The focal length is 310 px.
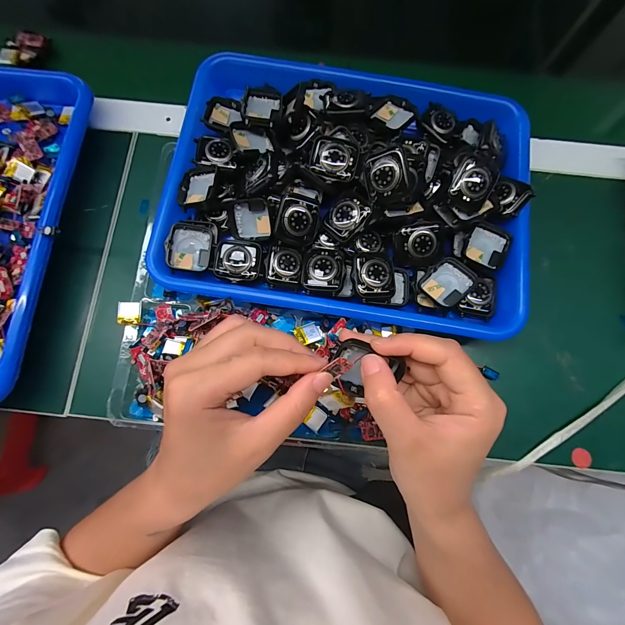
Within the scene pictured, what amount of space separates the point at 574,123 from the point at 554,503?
171.5 centimetres

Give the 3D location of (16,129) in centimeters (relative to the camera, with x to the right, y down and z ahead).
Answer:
(-29.5, -18.2, 30.8)

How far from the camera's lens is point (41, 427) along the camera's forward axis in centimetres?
95.0

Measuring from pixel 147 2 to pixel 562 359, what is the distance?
1.875m

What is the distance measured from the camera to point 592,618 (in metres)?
0.459

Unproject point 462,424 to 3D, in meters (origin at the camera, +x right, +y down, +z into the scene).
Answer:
(0.082, 0.062, 0.170)

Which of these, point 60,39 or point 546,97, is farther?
point 546,97

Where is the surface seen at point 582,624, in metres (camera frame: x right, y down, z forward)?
(0.401, 0.464, 0.459)

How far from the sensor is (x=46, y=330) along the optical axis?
0.298 metres

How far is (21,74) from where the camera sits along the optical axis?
32.2 centimetres

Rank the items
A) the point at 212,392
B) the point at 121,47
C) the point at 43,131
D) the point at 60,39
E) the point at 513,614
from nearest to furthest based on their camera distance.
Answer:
the point at 212,392, the point at 513,614, the point at 43,131, the point at 60,39, the point at 121,47

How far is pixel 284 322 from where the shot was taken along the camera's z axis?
28.7 cm

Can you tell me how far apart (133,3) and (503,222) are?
5.630ft

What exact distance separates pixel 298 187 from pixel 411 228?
0.108 meters

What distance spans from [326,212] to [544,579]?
2.113 feet

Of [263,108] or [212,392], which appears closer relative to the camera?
[212,392]

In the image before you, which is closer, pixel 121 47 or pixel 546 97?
pixel 121 47

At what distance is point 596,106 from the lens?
4.509ft

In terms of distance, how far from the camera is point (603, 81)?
1324 mm

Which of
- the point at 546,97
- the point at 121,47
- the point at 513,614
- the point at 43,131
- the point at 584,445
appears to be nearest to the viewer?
the point at 513,614

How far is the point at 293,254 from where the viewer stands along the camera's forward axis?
0.275 meters

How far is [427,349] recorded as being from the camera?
0.169 meters

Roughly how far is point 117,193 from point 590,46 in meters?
1.914
